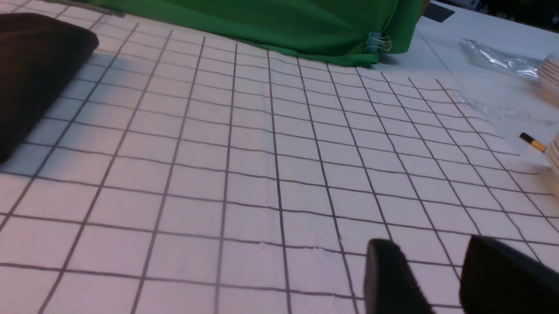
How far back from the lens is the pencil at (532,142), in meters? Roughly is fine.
0.54 meters

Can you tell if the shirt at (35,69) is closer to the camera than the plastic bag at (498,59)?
yes

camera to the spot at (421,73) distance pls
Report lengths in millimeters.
688 millimeters

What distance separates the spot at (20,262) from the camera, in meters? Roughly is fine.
0.25 meters

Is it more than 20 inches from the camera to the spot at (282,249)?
no

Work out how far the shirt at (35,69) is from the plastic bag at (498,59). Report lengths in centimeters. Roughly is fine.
84 centimeters

